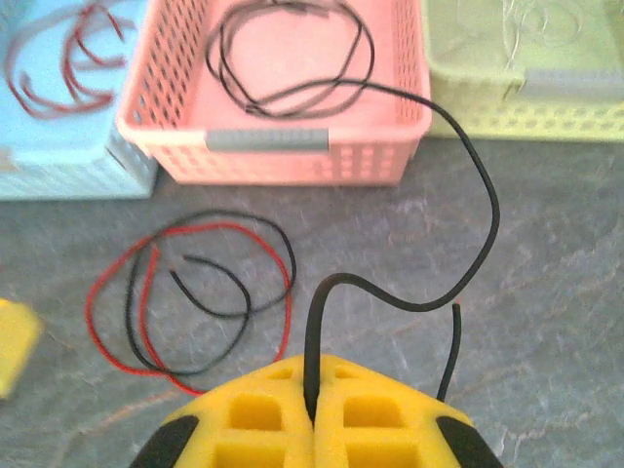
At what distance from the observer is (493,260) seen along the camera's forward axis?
11.29 inches

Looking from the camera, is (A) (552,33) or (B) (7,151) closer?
(B) (7,151)

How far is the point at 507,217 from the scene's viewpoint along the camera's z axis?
30.0cm

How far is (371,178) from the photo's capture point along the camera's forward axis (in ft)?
1.00

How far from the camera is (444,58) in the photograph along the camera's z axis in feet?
1.18

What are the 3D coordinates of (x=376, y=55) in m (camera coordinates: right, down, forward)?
(0.059, -0.171, 0.370)

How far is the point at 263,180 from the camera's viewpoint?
316 millimetres

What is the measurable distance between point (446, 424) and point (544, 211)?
0.956ft

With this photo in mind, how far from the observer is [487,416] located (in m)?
0.25

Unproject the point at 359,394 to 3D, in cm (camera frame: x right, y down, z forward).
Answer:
(0.8, 3.0, 7.1)

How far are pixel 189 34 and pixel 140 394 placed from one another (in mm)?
315

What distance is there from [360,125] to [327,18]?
14.2 cm

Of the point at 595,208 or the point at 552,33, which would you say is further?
the point at 552,33

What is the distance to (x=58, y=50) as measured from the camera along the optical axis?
402mm

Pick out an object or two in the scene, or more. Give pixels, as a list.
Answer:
- thicker black cable (495, 211)
- red cable (289, 312)
- thin black cable (249, 305)

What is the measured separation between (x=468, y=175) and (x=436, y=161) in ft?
0.10

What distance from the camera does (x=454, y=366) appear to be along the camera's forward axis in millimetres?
260

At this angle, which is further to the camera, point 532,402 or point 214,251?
point 214,251
